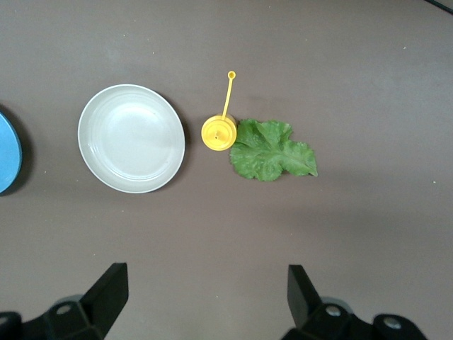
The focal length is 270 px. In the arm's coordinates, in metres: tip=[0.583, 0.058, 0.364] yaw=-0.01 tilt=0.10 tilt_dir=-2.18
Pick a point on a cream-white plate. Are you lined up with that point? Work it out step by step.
Cream-white plate: at (131, 132)
Spot straight below the gripper: (231, 164)
Gap right in the picture: about -0.187 m
Gap up in the picture: about 0.061 m
Picture right, in the arm's axes = (cos(yaw), sin(yaw)) = (cos(-0.01), sin(-0.01)) = (1.000, -0.010)
Picture up, in the arm's axes = (-sin(yaw), cos(yaw)) = (0.010, 1.000)
Move = gap right * picture right + gap up * picture up = -0.187 * (1.000, -0.010) + 0.061 * (0.010, 1.000) = (-0.186, 0.063) m
Goal = tip + move = (0.583, 0.058) + (-0.186, 0.063) = (0.397, 0.121) m
Distance to move = sqrt((-0.186)^2 + 0.063^2) = 0.196 m
Lined up (within 0.02 m)? 0.196 >= 0.02, so no
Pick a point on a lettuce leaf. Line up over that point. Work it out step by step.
Lettuce leaf: at (263, 151)
Spot straight below the gripper: (231, 164)
Gap right in the picture: about 0.060 m
Gap up in the picture: about 0.024 m
Picture right, in the arm's axes = (cos(yaw), sin(yaw)) = (cos(-0.01), sin(-0.01)) = (1.000, -0.010)
Picture up, in the arm's axes = (-sin(yaw), cos(yaw)) = (0.010, 1.000)
Move = gap right * picture right + gap up * picture up = 0.060 * (1.000, -0.010) + 0.024 * (0.010, 1.000) = (0.060, 0.023) m
Goal = tip + move = (0.583, 0.058) + (0.060, 0.023) = (0.643, 0.081) m
Distance to move = sqrt(0.060^2 + 0.023^2) = 0.064 m
Lined up before the move (within 0.02 m)? 0.064 >= 0.02, so no
